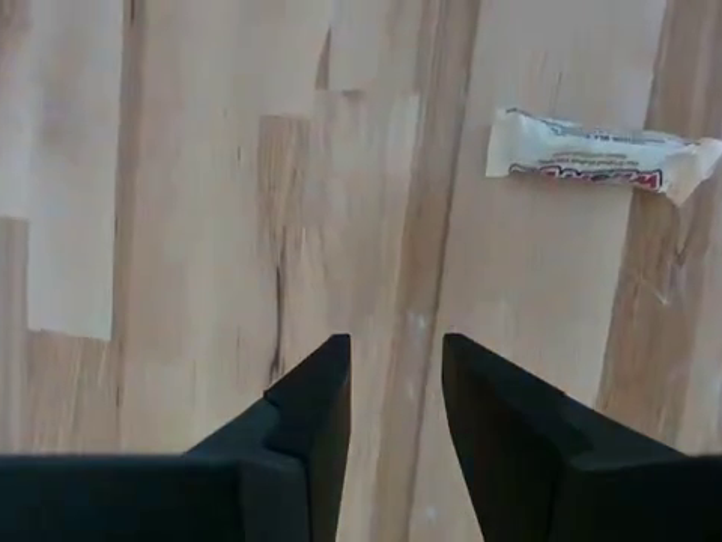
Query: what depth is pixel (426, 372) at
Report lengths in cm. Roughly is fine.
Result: About 22cm
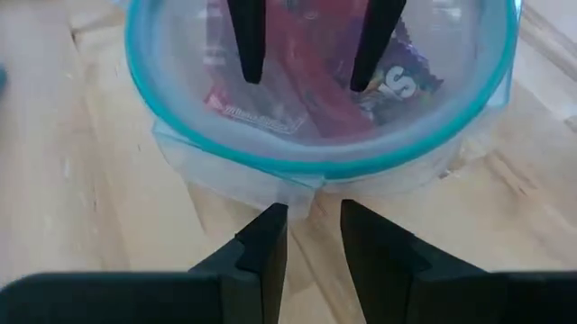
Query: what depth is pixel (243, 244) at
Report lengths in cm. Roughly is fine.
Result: About 7cm
